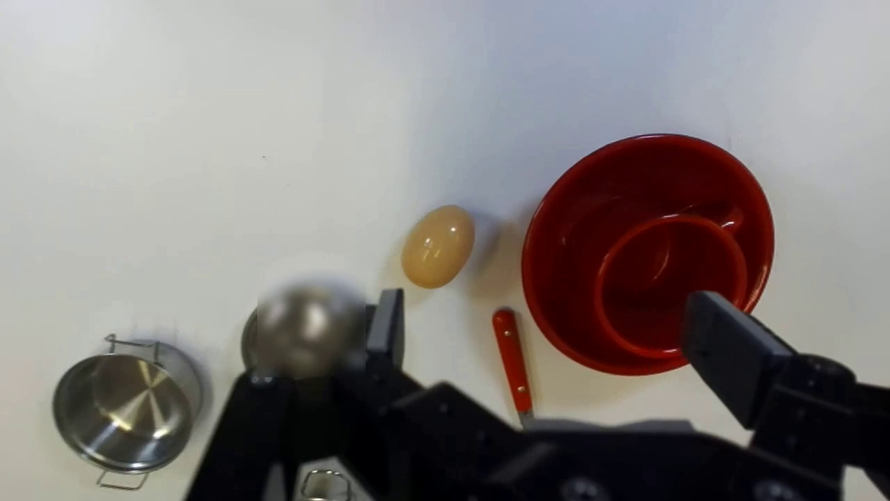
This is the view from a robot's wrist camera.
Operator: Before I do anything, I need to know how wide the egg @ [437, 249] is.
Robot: Roughly 4.4 cm.
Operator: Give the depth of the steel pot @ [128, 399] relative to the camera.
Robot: 40.5 cm, roughly.
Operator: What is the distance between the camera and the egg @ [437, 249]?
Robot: Estimated at 34.6 cm.
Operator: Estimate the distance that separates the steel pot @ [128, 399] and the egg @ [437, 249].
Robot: The distance is about 28.0 cm.
